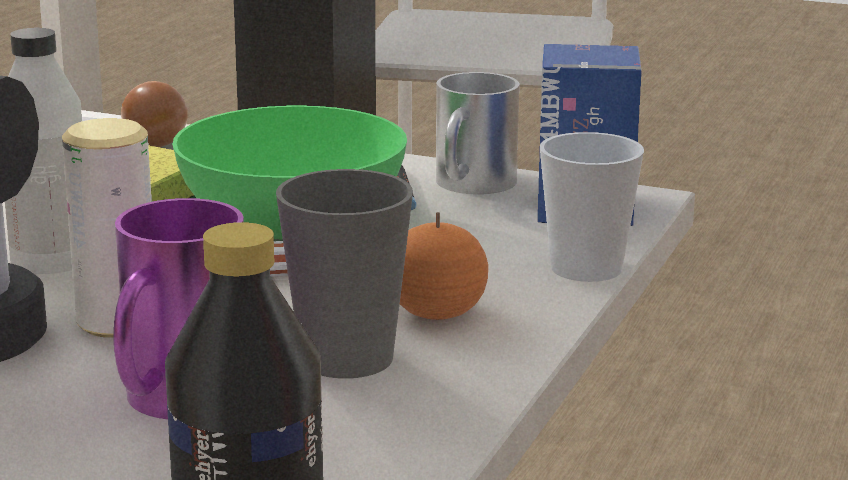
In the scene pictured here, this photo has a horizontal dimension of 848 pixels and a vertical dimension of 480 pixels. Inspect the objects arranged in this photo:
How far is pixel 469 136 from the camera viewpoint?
1.31 m

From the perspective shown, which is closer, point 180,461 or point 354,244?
point 180,461

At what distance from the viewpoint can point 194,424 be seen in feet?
2.34

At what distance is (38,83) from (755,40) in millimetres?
3994

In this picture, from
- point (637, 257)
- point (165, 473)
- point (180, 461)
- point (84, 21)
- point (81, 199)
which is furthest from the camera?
point (84, 21)

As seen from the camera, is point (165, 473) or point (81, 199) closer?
point (165, 473)

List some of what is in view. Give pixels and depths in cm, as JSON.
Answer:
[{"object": "bowl", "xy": [280, 153], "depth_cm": 132.8}, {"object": "bottle", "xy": [243, 372], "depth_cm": 70.3}]

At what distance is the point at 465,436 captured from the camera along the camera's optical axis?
0.95m

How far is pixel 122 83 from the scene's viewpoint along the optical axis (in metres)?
4.44

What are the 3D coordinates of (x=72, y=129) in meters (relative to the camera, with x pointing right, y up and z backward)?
(-0.220, 0.069, -1.044)

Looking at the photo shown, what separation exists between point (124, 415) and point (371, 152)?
0.40 meters

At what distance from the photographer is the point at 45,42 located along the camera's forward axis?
3.712 ft

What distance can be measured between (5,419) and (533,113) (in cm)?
330.7

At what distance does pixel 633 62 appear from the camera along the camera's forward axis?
4.071ft

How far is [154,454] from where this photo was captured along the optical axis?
929 millimetres

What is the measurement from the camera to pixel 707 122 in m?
4.14

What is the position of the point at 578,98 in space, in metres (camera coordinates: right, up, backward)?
(0.114, 0.105, -1.234)

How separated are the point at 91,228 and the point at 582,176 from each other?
328 millimetres
